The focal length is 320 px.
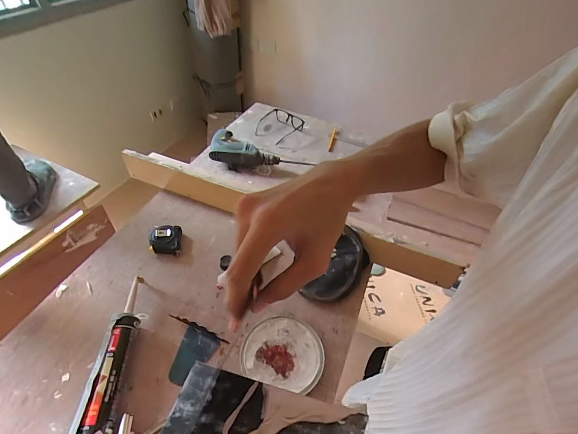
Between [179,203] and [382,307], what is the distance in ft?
3.420

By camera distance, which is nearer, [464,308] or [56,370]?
[464,308]

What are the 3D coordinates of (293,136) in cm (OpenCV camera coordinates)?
(1.6, -27.0, 108.6)

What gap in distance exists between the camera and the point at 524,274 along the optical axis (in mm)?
248

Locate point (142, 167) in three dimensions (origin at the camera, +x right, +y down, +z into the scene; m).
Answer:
(-0.396, -0.133, 0.875)

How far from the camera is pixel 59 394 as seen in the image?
0.560m

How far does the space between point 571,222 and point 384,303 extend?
4.435 ft

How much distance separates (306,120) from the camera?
1.142 meters

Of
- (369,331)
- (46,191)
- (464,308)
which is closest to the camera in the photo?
(464,308)

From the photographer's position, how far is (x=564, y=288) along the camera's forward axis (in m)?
0.213

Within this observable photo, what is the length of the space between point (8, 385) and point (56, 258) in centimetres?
57.8

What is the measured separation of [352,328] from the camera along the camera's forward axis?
2.091 feet

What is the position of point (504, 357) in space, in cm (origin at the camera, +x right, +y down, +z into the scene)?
(17.0, 11.1, 25.6)

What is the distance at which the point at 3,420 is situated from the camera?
0.516 meters

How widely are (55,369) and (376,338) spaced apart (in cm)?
114.4

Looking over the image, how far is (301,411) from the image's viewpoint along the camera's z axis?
240 mm

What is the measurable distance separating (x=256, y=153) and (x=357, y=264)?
445 mm

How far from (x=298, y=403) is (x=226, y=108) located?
2449mm

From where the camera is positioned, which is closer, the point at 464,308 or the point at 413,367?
the point at 464,308

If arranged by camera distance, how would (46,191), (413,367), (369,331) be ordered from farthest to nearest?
(369,331)
(46,191)
(413,367)

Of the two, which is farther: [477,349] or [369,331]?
[369,331]

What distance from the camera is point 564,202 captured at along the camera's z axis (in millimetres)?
229

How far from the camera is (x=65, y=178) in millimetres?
1111
